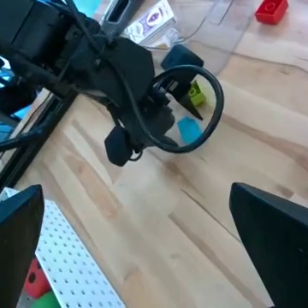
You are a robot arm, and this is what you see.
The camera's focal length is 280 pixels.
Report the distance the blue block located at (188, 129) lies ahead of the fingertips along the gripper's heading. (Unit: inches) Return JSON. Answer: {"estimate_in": 12.1}
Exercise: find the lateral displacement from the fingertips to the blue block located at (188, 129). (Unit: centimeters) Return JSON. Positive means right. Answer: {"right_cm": 9.7}
